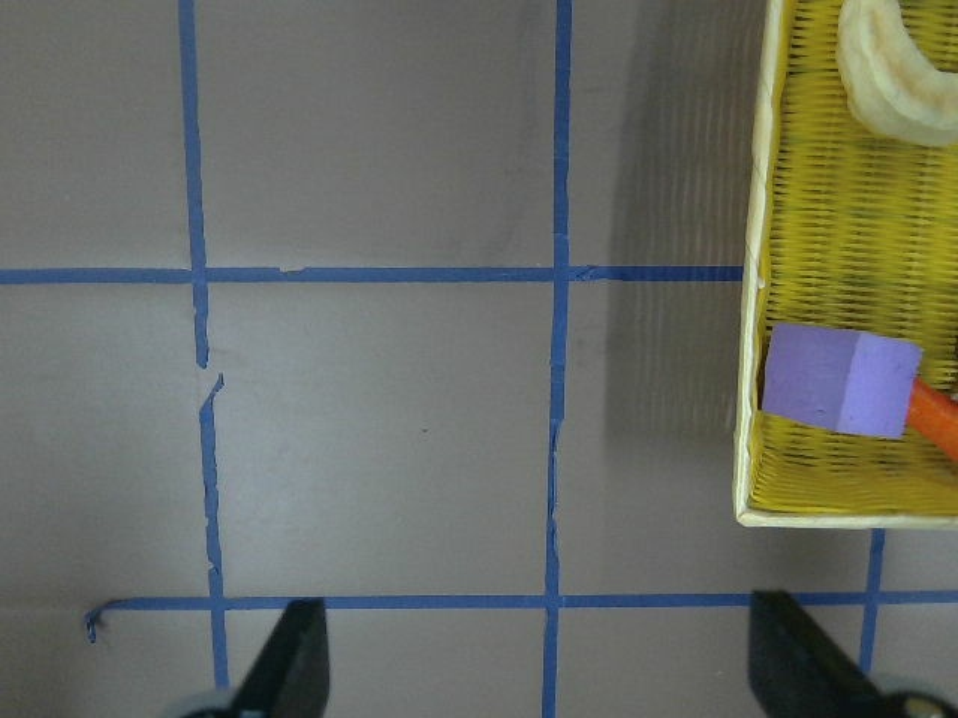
Operator: how far should the hand go to the side and up or down to be in front of the basket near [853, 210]
Robot: 23.0 centimeters right and 12.6 centimeters up
Operator: Is the basket beyond where the jaws end up after a 10 centimeters advance along their pointing direction? Yes or no?
Robot: yes
